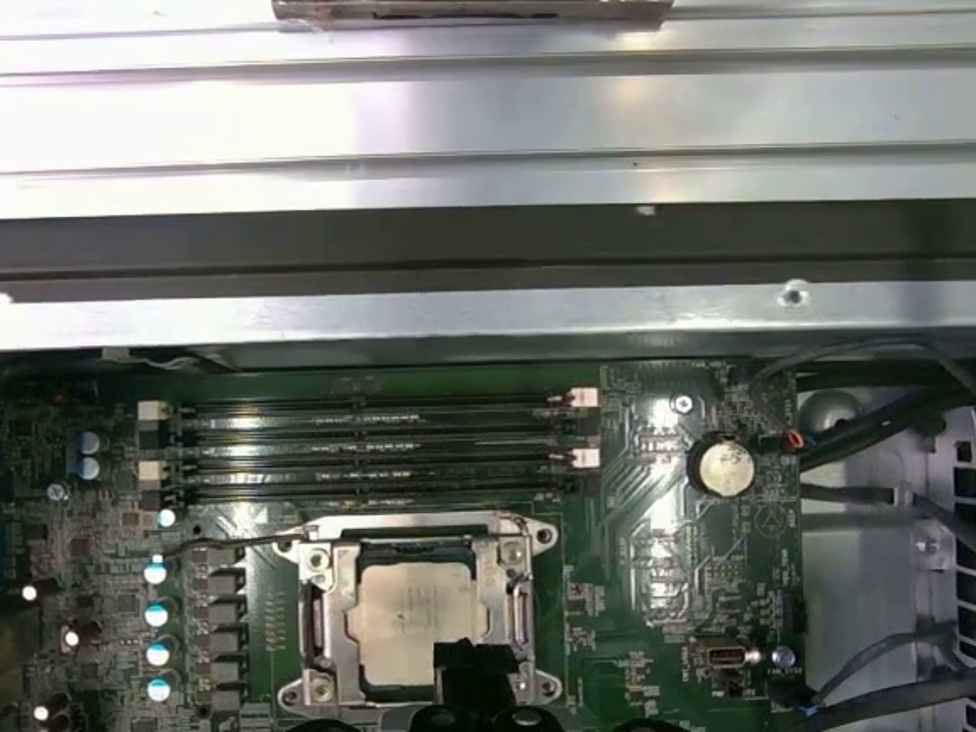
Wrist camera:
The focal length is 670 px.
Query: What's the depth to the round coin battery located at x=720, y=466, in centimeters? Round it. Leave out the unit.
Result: 24
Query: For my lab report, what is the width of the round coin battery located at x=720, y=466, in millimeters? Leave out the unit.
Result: 25
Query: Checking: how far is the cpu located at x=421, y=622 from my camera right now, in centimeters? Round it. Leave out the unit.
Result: 24
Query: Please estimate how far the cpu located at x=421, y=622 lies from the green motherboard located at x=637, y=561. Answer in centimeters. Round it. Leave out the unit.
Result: 8
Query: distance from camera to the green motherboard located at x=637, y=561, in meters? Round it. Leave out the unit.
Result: 0.25
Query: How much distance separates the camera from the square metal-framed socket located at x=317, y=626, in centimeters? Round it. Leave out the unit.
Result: 24
